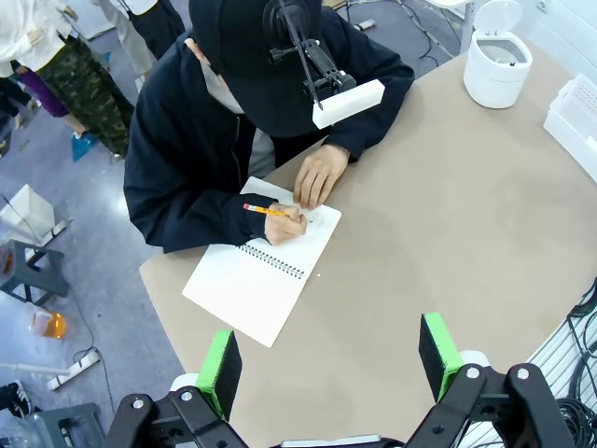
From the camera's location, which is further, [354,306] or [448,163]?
[448,163]

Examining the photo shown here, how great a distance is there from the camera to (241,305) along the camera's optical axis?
60.4 centimetres

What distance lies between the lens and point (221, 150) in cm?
64.0

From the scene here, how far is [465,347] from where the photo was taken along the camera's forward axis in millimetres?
502

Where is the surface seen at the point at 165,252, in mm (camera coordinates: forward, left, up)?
(629, 258, -48)

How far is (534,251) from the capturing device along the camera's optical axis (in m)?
0.529

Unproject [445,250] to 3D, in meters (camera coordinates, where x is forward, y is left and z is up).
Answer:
(0.568, -0.267, -0.040)

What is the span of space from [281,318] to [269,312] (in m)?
0.025

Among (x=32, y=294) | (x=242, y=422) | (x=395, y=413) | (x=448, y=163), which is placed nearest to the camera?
(x=395, y=413)

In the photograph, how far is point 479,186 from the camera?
595 millimetres

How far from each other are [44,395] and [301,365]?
81.23 inches

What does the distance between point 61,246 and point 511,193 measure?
2407 mm

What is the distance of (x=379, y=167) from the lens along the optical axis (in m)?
0.650

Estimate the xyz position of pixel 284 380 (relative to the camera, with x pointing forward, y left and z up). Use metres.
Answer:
(0.543, 0.023, -0.262)

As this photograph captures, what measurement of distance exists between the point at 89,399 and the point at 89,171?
5.011 ft

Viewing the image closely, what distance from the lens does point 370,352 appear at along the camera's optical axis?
534 mm

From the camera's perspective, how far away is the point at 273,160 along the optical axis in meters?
0.833

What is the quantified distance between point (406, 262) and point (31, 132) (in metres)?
3.593

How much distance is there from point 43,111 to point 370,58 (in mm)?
3471

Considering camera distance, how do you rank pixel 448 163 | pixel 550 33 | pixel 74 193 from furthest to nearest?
pixel 74 193 > pixel 550 33 > pixel 448 163

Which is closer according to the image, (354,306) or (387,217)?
(354,306)

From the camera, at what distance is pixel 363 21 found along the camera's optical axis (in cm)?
205.9
